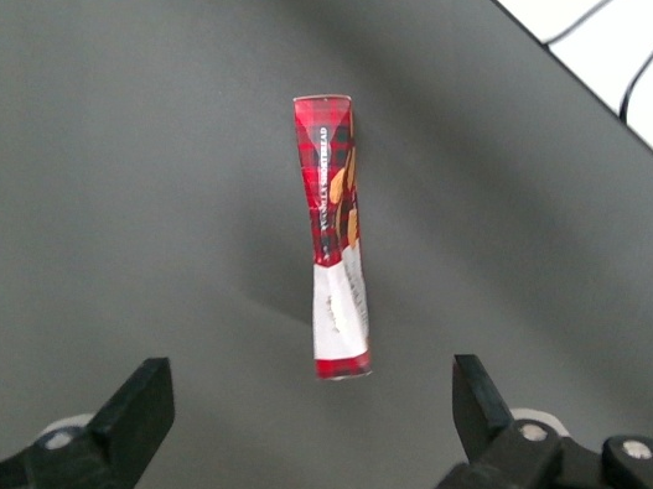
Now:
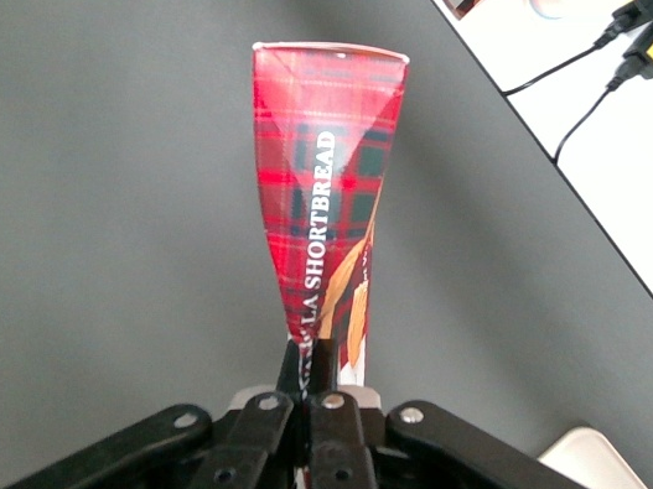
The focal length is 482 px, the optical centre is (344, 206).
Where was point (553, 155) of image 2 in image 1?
[618, 109]
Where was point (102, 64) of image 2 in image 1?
[51, 100]
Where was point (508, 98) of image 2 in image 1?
[551, 49]
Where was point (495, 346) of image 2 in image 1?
[579, 355]
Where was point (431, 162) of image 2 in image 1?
[466, 146]
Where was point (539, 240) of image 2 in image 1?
[616, 219]
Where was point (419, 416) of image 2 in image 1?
on the gripper
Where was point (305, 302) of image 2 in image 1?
moved
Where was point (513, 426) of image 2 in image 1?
hidden
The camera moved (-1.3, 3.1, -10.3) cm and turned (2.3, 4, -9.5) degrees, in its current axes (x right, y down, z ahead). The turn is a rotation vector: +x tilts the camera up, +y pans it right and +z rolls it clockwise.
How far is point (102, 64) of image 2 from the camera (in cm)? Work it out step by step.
Match in image 1: (51, 100)
Lens distortion: small
With the camera's turn undone = (51, 100) rotated by (-2.3, -4, 9.5) degrees = (27, 65)
Disparity in x = 27 - 102 = -75 px
Pixels from centre = 27 - 344 = -317 px
Depth = (focal length * move right - pixels from centre * move ahead) / disparity = (482 * (-1.3) - (-317) * (-10.3)) / (-75) = (-626.6 - 3265.1) / (-75) = -3891.7 / (-75) = 51.9 cm
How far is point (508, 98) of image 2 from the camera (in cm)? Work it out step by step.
Match in image 1: (551, 49)
Lens distortion: small
With the camera's turn undone = (551, 49) rotated by (-2.3, -4, 9.5) degrees = (531, 106)
Disparity in x = 531 - 508 = 23 px
Pixels from centre = 531 - 344 = 187 px
Depth = (focal length * move right - pixels from centre * move ahead) / disparity = (482 * (-1.3) - 187 * (-10.3)) / 23 = (-626.6 - (-1926.1)) / 23 = 1299.5 / 23 = 56.5 cm
